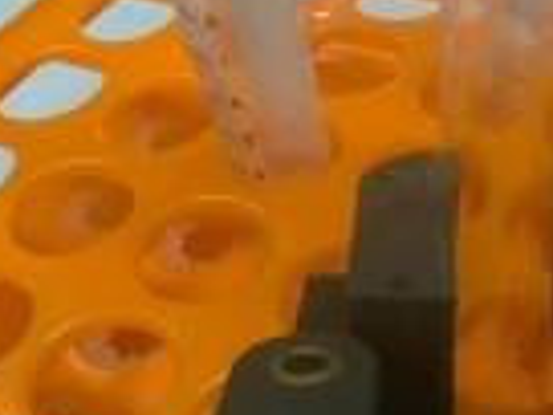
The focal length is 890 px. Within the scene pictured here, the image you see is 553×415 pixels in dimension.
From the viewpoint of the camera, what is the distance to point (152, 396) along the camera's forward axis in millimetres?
114

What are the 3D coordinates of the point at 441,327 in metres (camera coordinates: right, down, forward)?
(0.013, 0.010, 0.071)

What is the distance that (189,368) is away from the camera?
0.108 meters

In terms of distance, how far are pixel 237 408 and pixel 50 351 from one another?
0.056 m

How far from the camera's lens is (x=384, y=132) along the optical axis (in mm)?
136

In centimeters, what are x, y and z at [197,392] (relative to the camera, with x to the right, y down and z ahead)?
(-0.8, 2.1, 10.1)

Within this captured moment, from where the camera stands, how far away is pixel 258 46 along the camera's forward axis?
0.120m

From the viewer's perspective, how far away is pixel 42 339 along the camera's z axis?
0.118 metres

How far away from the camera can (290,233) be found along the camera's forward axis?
124mm

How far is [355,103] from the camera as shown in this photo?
0.463 feet

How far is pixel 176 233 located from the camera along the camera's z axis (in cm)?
13.1

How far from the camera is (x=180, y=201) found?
0.132 m

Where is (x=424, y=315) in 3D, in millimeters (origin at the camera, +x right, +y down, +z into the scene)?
(12, 9, 71)
